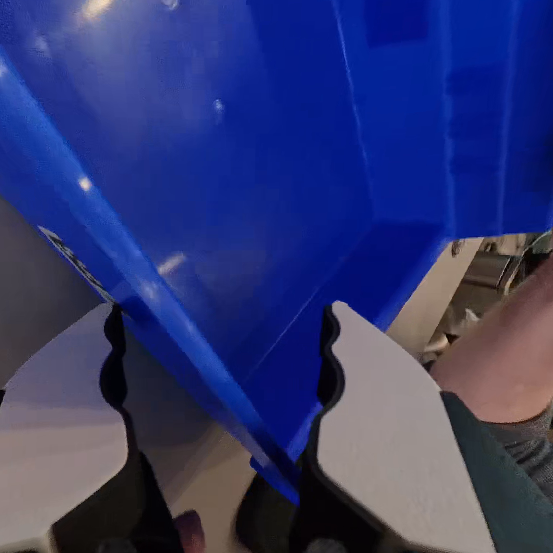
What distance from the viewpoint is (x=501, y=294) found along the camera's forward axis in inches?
94.27

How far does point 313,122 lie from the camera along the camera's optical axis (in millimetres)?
229

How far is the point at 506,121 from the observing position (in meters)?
0.219

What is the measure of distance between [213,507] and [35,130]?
253 mm

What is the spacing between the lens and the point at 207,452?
22.8 centimetres

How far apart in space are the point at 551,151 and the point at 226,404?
0.205 metres

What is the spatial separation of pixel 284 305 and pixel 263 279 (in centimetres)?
2.7

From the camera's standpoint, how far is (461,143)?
9.21 inches

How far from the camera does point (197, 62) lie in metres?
0.171

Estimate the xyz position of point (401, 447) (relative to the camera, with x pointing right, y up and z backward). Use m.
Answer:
(0.023, -0.033, -0.075)

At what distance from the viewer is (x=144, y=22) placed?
0.501 feet

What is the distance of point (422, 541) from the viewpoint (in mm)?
58

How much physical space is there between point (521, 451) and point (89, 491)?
36.9 cm

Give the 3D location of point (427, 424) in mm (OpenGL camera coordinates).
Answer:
(29, -30, -81)

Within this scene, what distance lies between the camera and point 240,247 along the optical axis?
0.208m

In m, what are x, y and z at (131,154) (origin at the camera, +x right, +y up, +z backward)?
(-0.057, 0.046, -0.156)

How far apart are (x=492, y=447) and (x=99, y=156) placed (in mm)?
147
